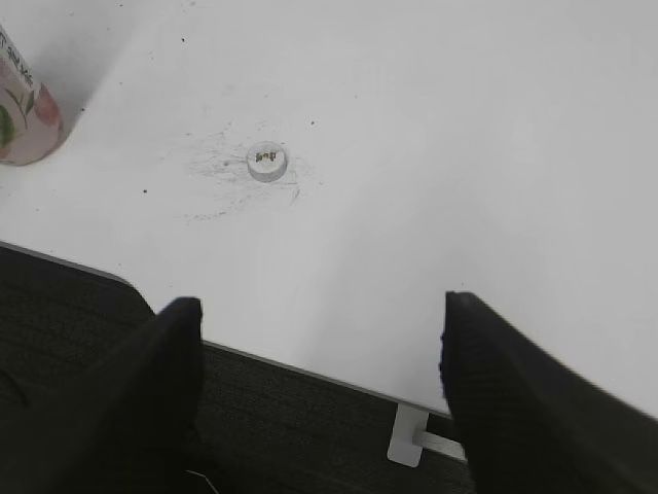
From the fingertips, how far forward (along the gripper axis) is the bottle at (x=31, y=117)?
25.8 cm
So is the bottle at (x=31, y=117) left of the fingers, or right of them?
left
